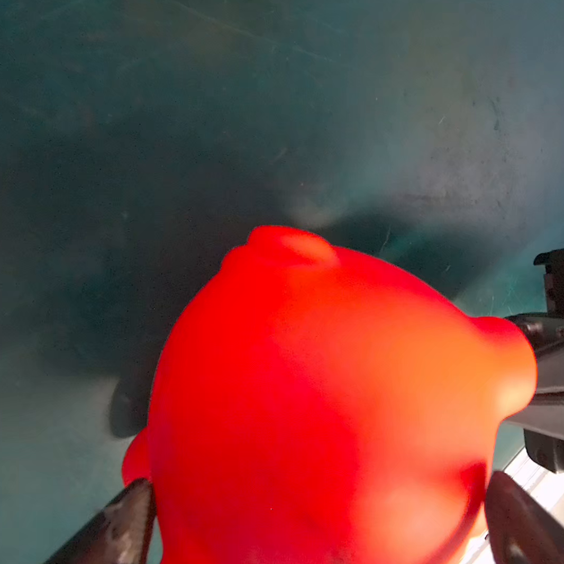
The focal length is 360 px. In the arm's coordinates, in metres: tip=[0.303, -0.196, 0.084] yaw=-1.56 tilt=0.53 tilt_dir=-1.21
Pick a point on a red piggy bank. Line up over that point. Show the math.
Red piggy bank: pixel (336, 394)
Where the gripper would land: (318, 465)
Gap right in the picture ~ -0.001 m
Gap up in the picture ~ 0.026 m
Picture right, in the arm's axes = (cos(yaw), sin(yaw)) = (cos(-1.56), sin(-1.56)) = (0.011, -1.000)
Picture up, in the arm's axes = (-sin(yaw), cos(yaw)) = (1.000, 0.011)
Move = gap right * picture right + gap up * picture up = -0.001 * (0.011, -1.000) + 0.026 * (1.000, 0.011) = (0.026, 0.001) m
Goal = tip + move = (0.303, -0.196) + (0.026, 0.001) = (0.329, -0.195) m
Length of the move = sqrt(0.026**2 + 0.001**2) = 0.026 m
Lined up before moving (within 0.02 m)? 0.026 >= 0.02, so no
